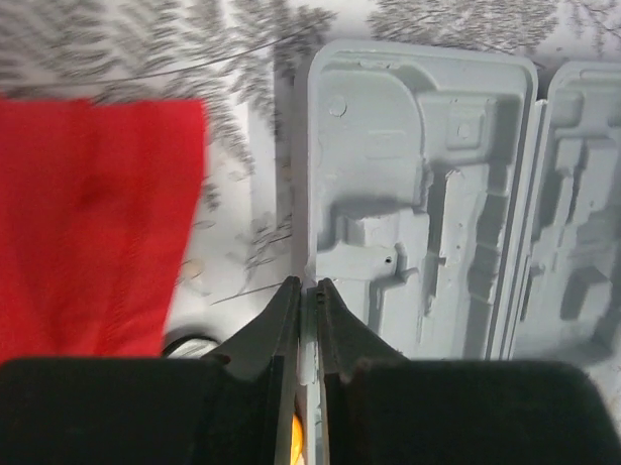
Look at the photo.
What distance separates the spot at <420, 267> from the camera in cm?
20.4
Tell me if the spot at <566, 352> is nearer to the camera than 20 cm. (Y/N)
N
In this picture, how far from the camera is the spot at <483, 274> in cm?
22.4
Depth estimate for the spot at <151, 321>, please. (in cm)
15.0
